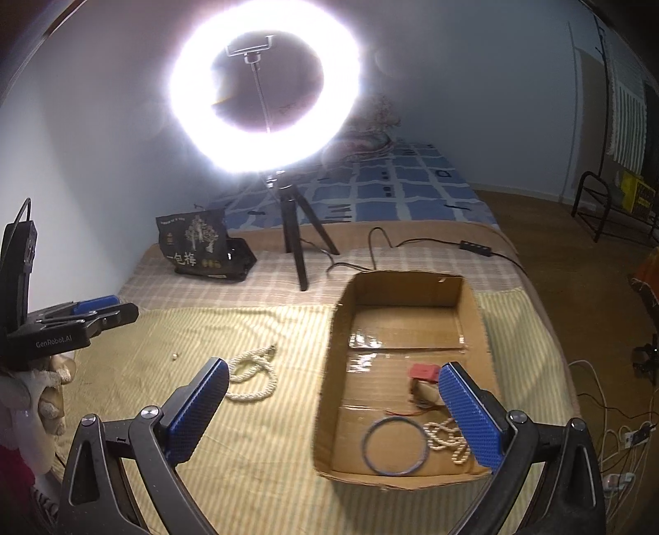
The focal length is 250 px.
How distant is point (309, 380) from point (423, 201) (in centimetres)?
59.8

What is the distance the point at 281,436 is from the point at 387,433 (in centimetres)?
12.0

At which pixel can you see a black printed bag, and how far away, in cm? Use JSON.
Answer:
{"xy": [202, 247], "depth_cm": 45.6}

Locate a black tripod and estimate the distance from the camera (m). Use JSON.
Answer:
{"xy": [297, 231], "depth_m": 0.415}

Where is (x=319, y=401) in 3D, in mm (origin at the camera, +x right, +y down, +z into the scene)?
(-11, 110, 224)

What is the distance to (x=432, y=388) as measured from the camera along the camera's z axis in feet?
0.88

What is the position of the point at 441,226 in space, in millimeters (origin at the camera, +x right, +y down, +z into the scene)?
(252, -137, 534)

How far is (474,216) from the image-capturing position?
580 mm

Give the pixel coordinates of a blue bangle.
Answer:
[393, 447]

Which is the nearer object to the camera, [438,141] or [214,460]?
[214,460]

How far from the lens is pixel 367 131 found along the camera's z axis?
920mm

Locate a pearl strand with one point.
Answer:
[447, 443]

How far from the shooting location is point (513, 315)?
0.32 m

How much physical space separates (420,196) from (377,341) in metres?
0.54

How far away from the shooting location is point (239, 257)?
18.45 inches

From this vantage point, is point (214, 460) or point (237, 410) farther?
point (237, 410)

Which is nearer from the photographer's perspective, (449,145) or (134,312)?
(134,312)

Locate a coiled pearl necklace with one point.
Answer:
[251,373]

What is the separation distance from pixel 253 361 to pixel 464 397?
31.1 cm

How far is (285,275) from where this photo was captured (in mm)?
477

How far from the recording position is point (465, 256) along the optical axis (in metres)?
0.44

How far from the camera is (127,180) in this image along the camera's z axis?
0.52 m

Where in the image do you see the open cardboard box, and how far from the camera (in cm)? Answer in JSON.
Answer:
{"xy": [334, 371], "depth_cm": 27.0}
